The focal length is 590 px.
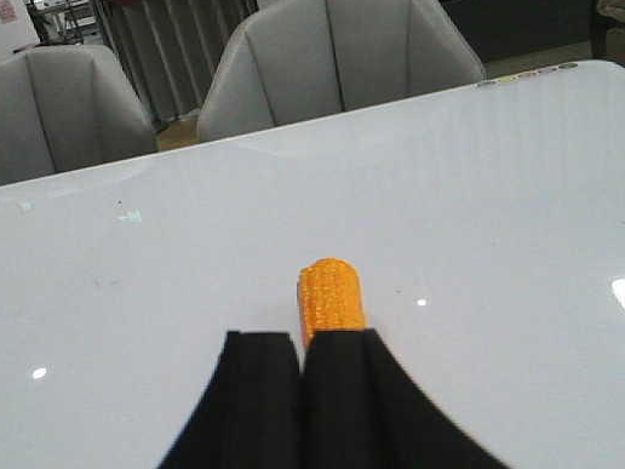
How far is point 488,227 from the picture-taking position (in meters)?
0.51

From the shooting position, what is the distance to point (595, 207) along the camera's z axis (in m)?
0.50

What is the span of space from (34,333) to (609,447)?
0.44 m

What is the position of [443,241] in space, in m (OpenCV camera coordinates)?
(0.110, 0.006, 0.503)

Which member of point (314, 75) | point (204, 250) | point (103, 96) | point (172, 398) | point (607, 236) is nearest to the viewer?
point (172, 398)

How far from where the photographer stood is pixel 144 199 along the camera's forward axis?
2.447 ft

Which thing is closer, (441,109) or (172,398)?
(172,398)

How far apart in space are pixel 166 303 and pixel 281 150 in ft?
1.11

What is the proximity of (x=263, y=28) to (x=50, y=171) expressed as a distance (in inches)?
21.55

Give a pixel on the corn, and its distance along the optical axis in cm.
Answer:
[331,297], 39.1 cm

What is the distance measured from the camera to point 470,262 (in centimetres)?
47.0

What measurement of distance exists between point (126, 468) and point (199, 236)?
11.52 inches

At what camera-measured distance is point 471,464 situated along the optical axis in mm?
81

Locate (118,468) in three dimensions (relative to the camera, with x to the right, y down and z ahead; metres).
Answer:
(-0.116, 0.139, 0.358)

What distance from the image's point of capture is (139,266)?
0.59 meters

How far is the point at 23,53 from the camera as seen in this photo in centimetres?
119.2

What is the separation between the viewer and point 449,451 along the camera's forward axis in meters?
0.08

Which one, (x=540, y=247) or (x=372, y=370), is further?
(x=540, y=247)
